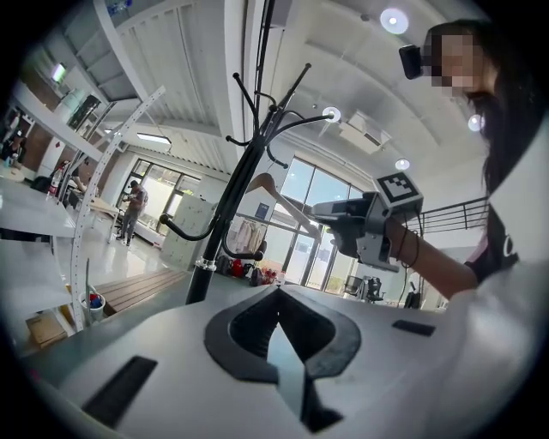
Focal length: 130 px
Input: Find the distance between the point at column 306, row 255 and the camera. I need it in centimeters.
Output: 413
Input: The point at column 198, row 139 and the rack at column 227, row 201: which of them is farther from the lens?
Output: point at column 198, row 139
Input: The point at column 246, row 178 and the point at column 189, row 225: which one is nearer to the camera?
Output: point at column 246, row 178
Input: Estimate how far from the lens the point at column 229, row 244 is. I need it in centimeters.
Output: 331
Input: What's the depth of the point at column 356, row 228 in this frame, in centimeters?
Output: 21
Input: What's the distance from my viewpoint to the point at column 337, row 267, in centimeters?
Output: 420
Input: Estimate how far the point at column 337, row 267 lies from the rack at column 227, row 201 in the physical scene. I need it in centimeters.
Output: 484
